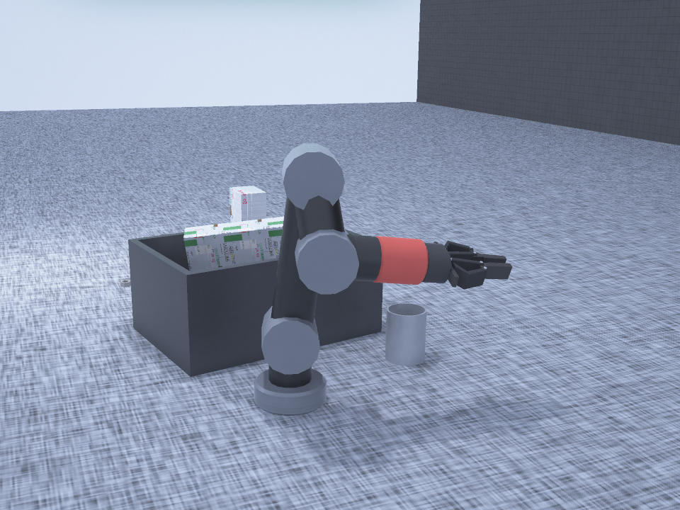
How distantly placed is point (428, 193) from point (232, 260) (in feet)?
4.89

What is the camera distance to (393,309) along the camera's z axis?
53.63 inches

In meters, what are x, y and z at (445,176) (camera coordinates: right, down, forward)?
(0.414, -0.306, 3.127)

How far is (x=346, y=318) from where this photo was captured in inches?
56.19

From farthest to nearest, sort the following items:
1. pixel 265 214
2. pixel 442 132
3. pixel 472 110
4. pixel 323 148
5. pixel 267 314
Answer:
pixel 472 110 > pixel 442 132 > pixel 265 214 > pixel 267 314 > pixel 323 148

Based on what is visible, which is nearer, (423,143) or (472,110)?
(423,143)

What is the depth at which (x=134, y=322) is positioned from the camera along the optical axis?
147.1 centimetres

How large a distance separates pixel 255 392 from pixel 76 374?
317 mm

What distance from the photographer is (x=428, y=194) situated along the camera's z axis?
277.2cm

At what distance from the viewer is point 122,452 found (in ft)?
3.42

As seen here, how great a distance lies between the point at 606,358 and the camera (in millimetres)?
1372

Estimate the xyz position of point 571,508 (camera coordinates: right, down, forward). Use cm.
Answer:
(27.0, 29.6, 93.1)

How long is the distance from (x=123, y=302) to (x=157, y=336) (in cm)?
27.6

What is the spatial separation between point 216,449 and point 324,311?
39.9 centimetres

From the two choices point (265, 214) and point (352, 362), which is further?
point (265, 214)

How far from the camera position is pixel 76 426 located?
3.650ft

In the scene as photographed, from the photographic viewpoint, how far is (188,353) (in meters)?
1.27

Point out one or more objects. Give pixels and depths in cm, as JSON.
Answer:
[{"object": "box", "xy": [232, 243], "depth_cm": 138.2}]
